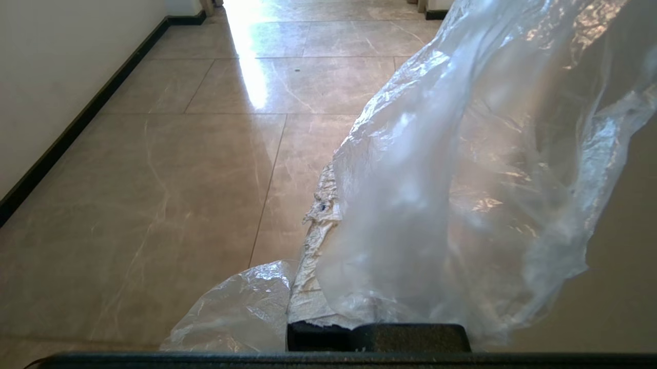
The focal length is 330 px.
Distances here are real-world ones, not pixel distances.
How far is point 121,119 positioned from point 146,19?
65.1 centimetres

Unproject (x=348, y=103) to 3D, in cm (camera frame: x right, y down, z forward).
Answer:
(7.1, -31.1, 126.2)

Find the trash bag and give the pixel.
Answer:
(462, 169)

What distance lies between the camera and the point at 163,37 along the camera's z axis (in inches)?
67.29

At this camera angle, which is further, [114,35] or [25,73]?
[114,35]

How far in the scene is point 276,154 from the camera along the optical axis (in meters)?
1.102

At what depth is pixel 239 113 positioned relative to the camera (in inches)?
49.47

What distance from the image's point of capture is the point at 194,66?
1.498 m

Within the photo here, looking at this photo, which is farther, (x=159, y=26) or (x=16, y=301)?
(x=159, y=26)

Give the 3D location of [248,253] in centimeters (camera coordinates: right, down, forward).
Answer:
(-21.1, 17.6, 86.5)

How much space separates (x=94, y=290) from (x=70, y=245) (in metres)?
0.186

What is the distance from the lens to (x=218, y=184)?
1.025 metres

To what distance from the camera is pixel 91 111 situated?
4.195ft

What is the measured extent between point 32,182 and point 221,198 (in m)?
0.632

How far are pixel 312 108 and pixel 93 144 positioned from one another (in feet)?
2.619

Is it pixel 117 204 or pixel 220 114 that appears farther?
pixel 220 114

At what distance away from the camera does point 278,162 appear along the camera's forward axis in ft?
3.531

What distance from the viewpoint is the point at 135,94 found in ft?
4.536
